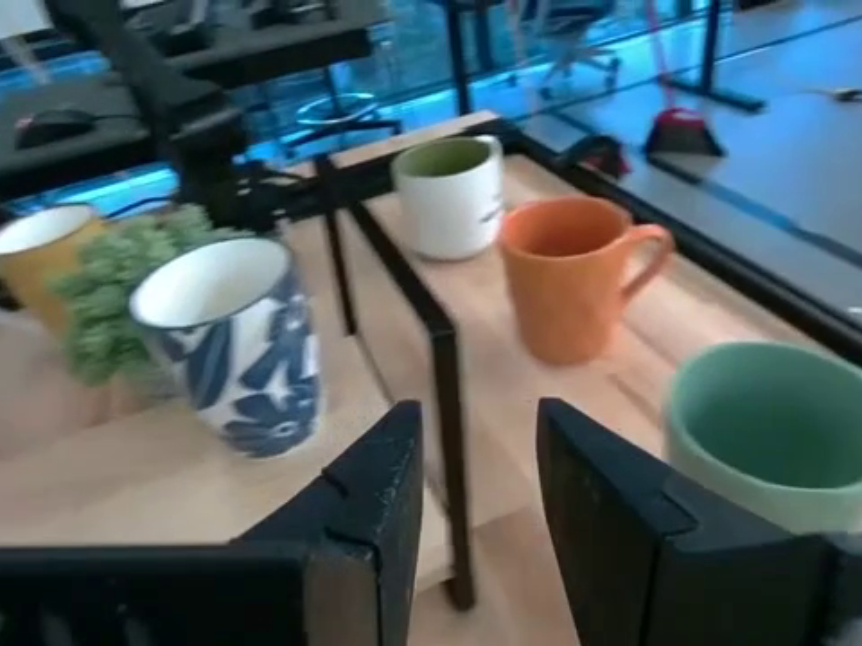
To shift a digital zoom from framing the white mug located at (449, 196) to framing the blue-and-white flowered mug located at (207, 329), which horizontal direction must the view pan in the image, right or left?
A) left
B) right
A
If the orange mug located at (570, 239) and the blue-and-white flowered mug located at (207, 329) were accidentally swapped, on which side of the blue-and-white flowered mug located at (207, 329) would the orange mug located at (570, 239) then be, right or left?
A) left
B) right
A
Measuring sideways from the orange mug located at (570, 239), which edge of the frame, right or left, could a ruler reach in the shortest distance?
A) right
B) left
A
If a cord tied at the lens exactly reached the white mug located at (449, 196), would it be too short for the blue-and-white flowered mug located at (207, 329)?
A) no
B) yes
A
